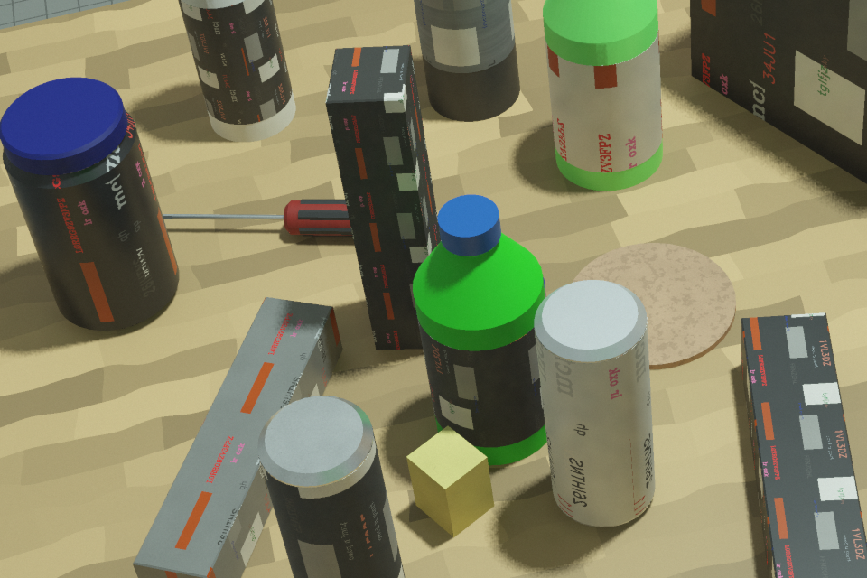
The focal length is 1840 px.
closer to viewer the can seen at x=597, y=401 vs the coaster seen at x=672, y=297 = the can
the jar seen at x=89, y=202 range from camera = 100.4 cm
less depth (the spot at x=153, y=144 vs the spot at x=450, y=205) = the spot at x=450, y=205
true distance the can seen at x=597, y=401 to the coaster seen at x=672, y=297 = 19.2 cm
